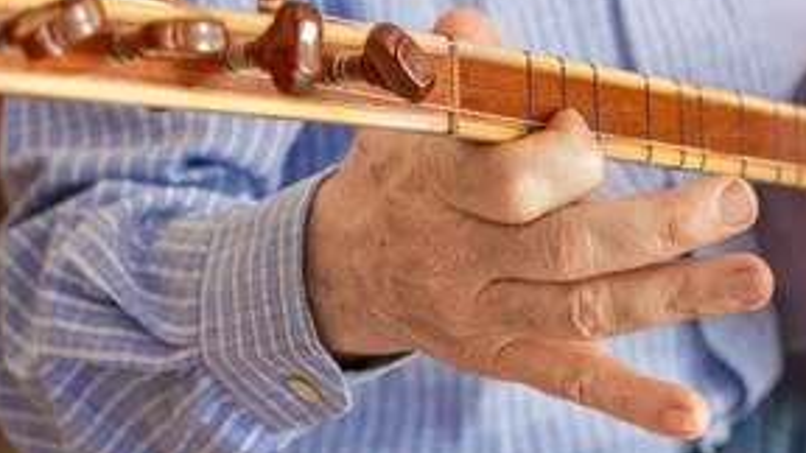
Measured in 3D, the distance from the shirt cuff at (272, 317) to the instrument neck at (731, 130) is 213 mm.
The direct distance between point (362, 225) and point (300, 74) works out to 183 mm.
From where the picture was taken, point (51, 40) is about 800 mm away.
In camera coordinates, the instrument neck has a depth of 1048 mm.
In camera coordinates, the shirt cuff at (272, 317) has a depth of 1059 mm.
Point (90, 250) is at a depth of 1141 mm.
